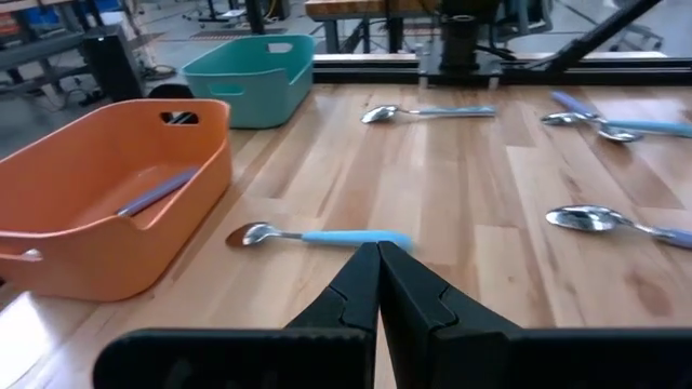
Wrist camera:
### Distance from pixel (402, 143) to pixel (674, 110)?
A. 35.0 centimetres
B. 74.4 centimetres
A

### Estimate the distance between the camera and pixel (674, 110).
A. 43.8 centimetres
B. 78.3 centimetres
A

### Pixel (551, 228) to pixel (52, 31), how far?
A. 430.4 centimetres
B. 1495.2 centimetres
C. 802.2 centimetres
A

